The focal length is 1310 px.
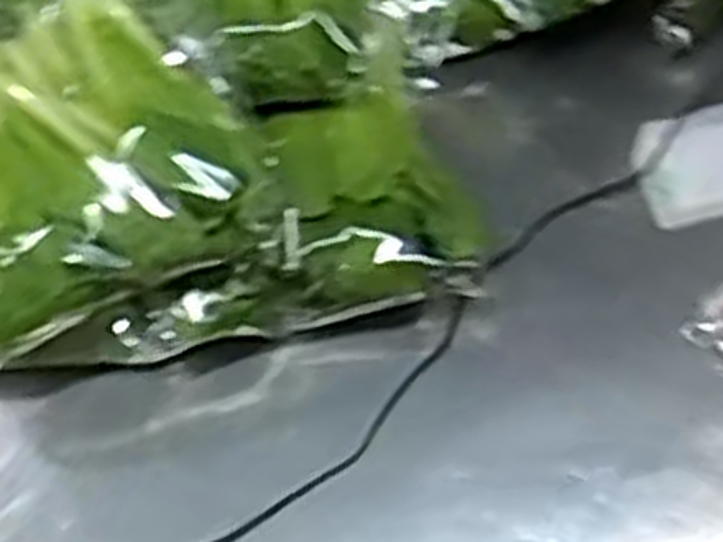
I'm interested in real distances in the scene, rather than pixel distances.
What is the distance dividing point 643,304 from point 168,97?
0.299 metres

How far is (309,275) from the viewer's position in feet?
2.386

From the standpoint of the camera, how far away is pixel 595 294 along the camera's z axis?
770 millimetres

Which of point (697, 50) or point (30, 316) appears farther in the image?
point (697, 50)

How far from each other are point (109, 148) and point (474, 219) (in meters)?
0.218

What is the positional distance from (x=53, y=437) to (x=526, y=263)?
29.6 centimetres

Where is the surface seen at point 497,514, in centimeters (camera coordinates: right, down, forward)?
(7.3, 13.1, 69.3)

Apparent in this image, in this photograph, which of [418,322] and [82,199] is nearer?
[82,199]

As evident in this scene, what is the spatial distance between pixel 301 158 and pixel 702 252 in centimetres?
24.8

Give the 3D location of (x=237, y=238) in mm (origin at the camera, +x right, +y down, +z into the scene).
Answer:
(-65, -17, 694)

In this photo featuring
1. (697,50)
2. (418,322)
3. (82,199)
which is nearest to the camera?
(82,199)

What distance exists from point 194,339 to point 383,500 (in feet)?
0.454

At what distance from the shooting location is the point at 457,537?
27.17 inches

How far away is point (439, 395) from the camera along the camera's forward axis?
73.2 cm

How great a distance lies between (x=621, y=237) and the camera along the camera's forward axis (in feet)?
2.594

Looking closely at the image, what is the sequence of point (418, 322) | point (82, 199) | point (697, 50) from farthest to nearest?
point (697, 50) → point (418, 322) → point (82, 199)

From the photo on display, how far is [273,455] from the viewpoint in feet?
2.361

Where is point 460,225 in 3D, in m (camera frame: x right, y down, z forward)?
(0.058, -0.026, 0.758)

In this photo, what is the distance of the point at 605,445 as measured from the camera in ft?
2.325

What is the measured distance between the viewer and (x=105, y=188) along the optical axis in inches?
27.00

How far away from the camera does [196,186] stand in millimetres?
686

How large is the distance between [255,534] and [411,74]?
0.313 meters
